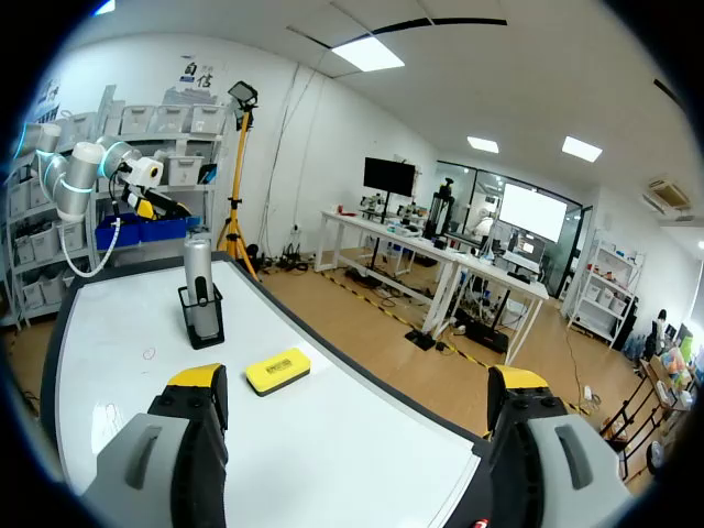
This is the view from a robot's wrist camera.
[INFO] the spot at pixel (347, 256) camera range: 11.9 ft
[INFO] measured distance the spot at pixel (547, 305) to the spot at pixel (347, 256): 12.6 ft
[INFO] farther target (the spot at pixel (326, 207), the spot at pixel (494, 175)): The spot at pixel (494, 175)
[INFO] nearest pick (the spot at pixel (251, 394), the spot at pixel (473, 348)): The spot at pixel (251, 394)
